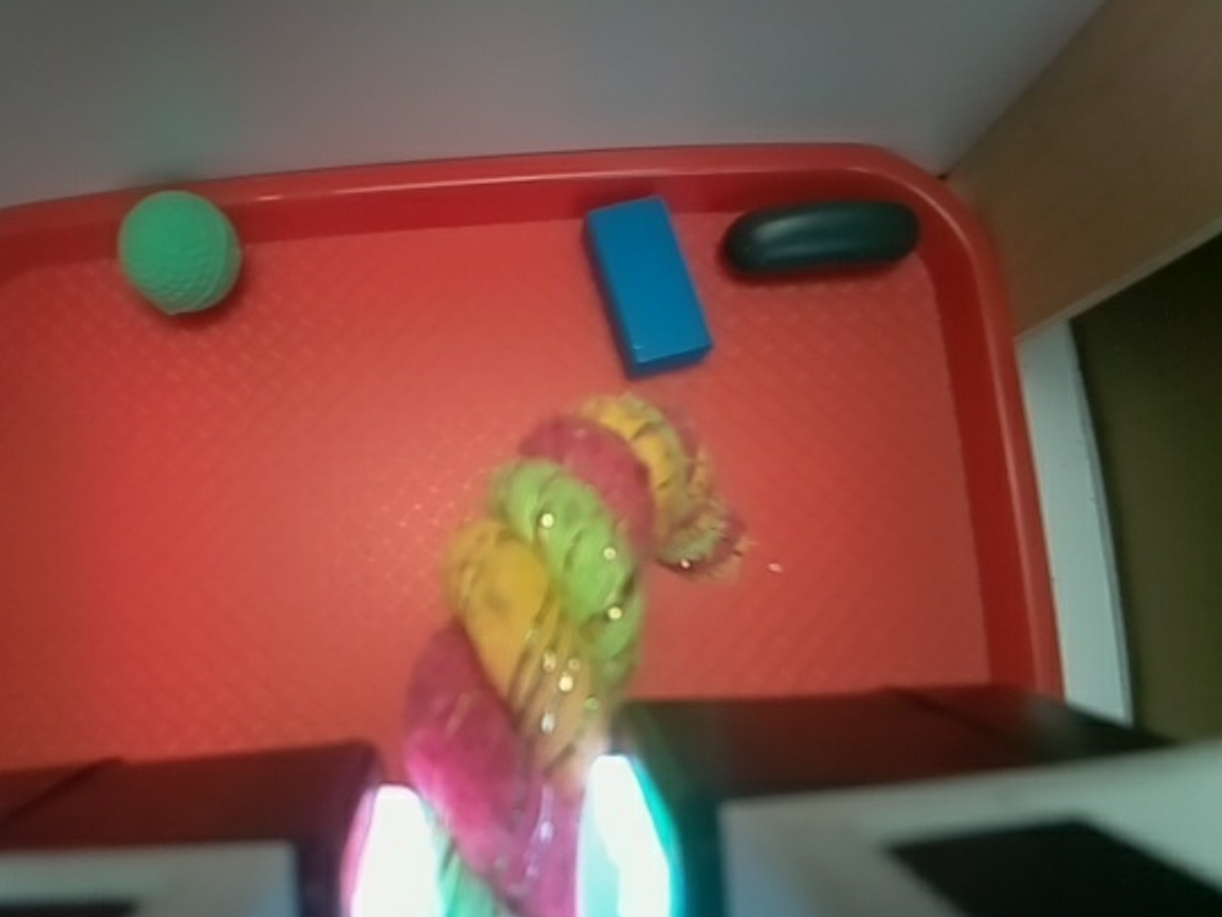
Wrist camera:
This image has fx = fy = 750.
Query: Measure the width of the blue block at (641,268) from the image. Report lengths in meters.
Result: Looks like 0.030 meters.
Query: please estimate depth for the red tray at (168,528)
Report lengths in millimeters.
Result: Roughly 267 millimeters from the viewpoint.
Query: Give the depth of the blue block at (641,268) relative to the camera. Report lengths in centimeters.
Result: Depth: 26.5 centimeters.
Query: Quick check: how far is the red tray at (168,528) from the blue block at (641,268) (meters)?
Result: My estimate is 0.194 meters.
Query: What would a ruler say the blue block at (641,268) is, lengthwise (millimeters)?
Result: Around 63 millimeters, longest side.
